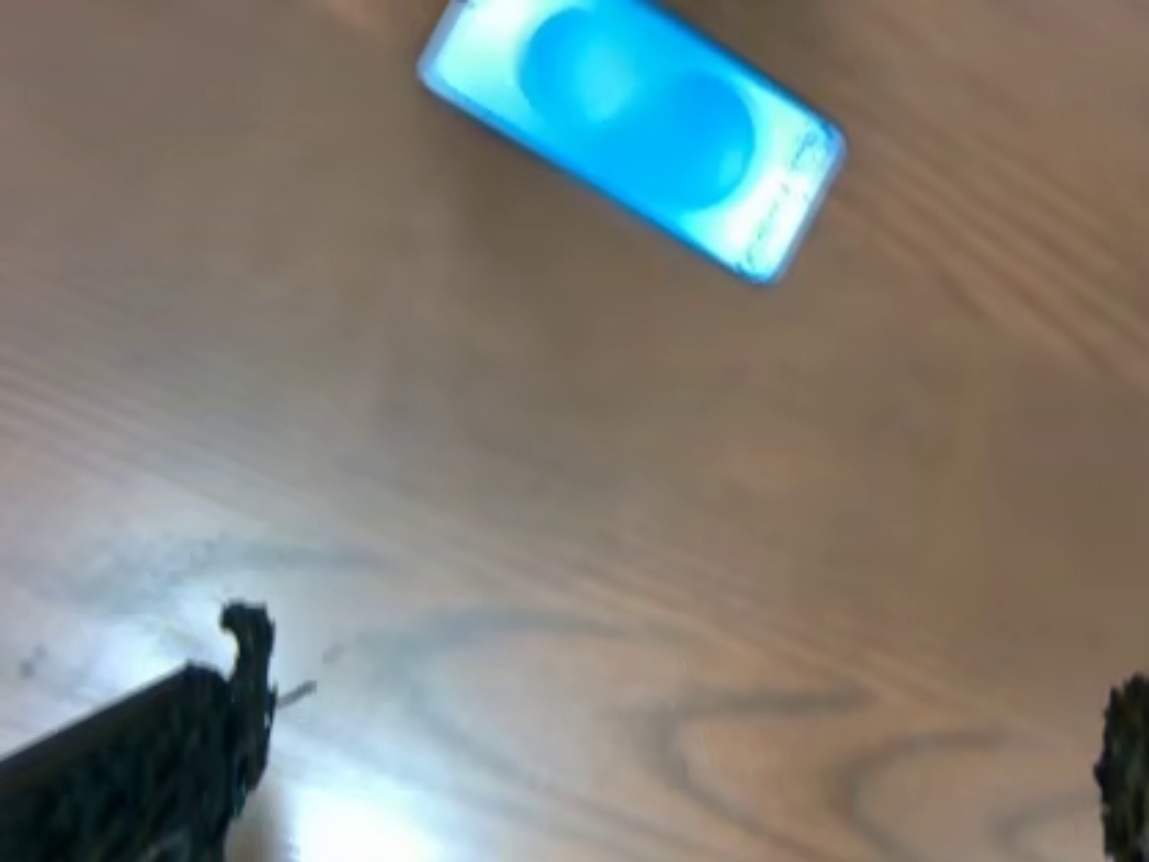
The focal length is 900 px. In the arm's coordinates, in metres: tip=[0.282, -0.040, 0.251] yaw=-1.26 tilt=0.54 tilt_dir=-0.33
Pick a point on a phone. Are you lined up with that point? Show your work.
Phone: pixel (560, 59)
Spot straight below the gripper: (446, 469)
Gap right in the image ≈ 0.041 m
Gap up in the image ≈ 0.157 m
Image right, in the arm's axes = (cos(yaw), sin(yaw)) = (cos(-1.26), sin(-1.26)) = (0.306, -0.952)
Image up, in the arm's axes = (-sin(yaw), cos(yaw)) = (0.952, 0.306)
Move = gap right · image right + gap up · image up = 0.041 · (0.306, -0.952) + 0.157 · (0.952, 0.306) = (0.162, 0.009) m
Target = tip + move = (0.282, -0.040) + (0.162, 0.009) = (0.444, -0.031) m
Length of the move = √(0.162² + 0.009²) = 0.162 m
Lined up (within 0.02 m)? 0.162 ≥ 0.02, so no
